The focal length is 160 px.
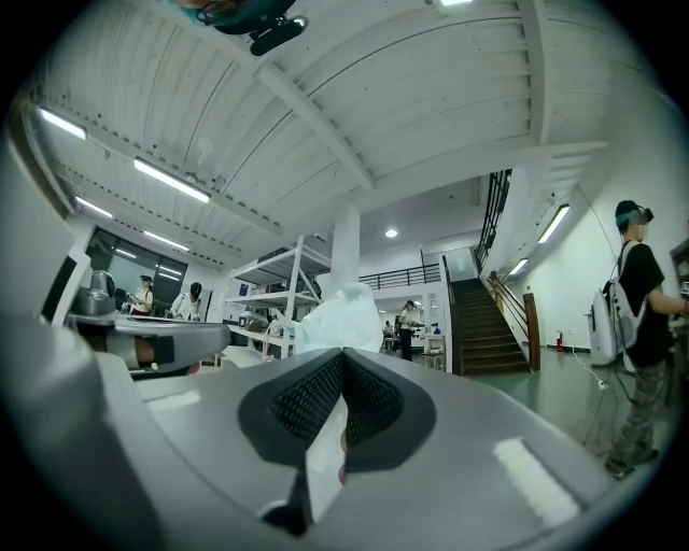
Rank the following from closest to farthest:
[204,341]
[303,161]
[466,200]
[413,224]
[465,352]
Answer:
[204,341], [303,161], [465,352], [466,200], [413,224]

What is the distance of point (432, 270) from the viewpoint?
6318 millimetres

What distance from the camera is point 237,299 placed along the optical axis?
6.819 feet

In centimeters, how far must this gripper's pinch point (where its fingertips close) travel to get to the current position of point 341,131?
184.9

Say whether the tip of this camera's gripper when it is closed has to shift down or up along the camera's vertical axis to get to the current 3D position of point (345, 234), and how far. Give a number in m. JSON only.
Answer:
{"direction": "up", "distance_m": 0.469}

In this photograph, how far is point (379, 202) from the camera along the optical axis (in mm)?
1895

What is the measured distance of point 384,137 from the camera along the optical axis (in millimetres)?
1334

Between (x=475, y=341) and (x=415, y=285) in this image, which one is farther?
(x=415, y=285)

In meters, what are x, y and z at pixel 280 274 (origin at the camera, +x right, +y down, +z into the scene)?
(-0.915, 0.071, 2.252)

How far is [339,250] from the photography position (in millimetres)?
1818

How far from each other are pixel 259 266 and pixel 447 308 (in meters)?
3.084

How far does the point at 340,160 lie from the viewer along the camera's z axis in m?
1.593

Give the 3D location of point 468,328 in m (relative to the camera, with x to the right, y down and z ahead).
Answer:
(2.700, 1.277, 2.932)

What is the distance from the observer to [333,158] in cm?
162.4

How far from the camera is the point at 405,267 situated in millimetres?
6973

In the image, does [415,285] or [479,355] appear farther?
[415,285]

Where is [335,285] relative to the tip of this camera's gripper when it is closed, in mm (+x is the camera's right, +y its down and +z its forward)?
(-86, 110, 1581)

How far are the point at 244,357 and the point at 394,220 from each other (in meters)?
6.791

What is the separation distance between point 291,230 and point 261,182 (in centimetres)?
99.2

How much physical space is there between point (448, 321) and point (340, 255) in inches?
89.53

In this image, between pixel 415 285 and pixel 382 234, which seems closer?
pixel 415 285

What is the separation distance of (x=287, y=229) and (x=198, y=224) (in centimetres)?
212.9

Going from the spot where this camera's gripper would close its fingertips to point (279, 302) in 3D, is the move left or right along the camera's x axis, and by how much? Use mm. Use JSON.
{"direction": "left", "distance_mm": 801}

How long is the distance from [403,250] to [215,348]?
7747 mm

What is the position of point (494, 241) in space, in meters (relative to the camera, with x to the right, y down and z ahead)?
(3.567, -0.675, 3.041)

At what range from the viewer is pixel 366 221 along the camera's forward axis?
679.4 centimetres

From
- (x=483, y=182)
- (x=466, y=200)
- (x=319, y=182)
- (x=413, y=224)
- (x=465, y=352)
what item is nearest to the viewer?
(x=319, y=182)
